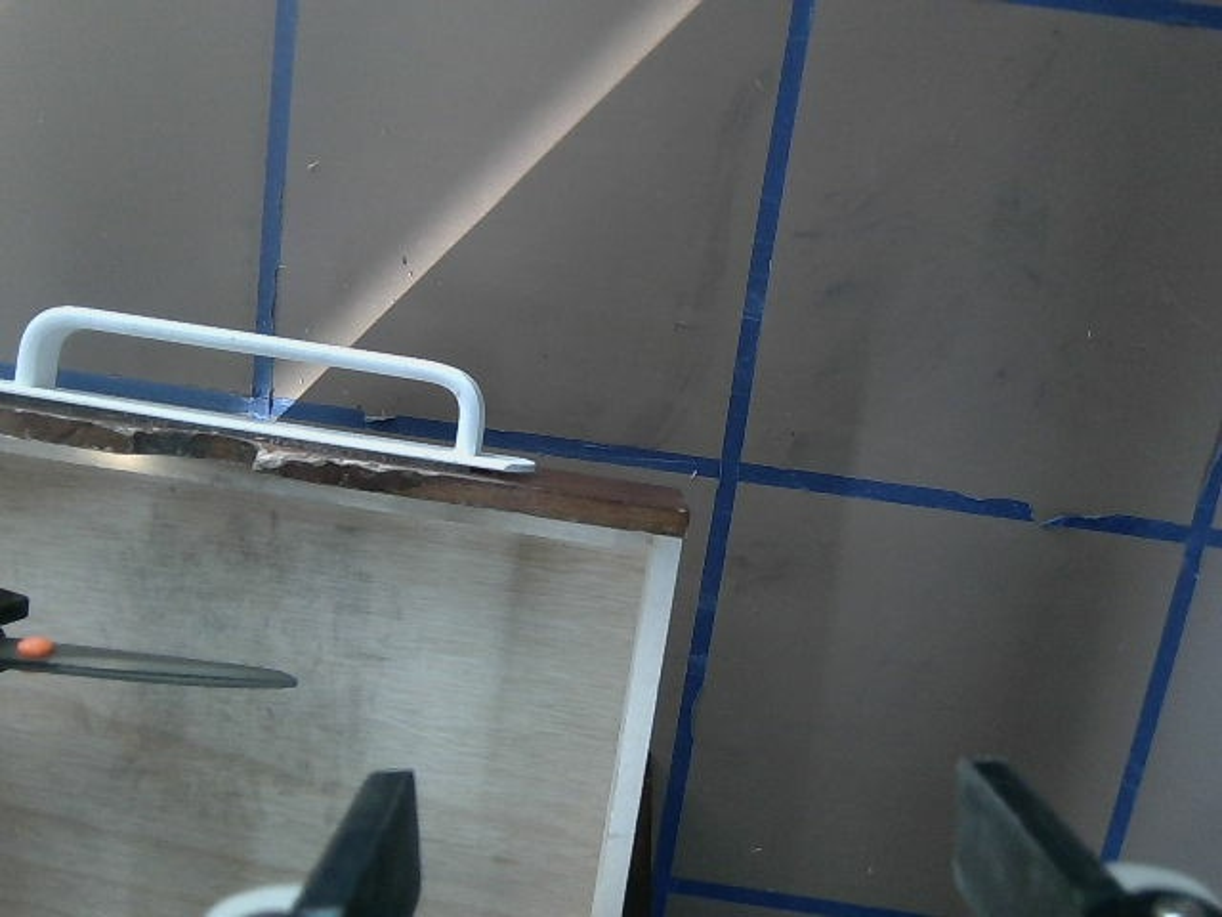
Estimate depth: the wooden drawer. 35.0 cm
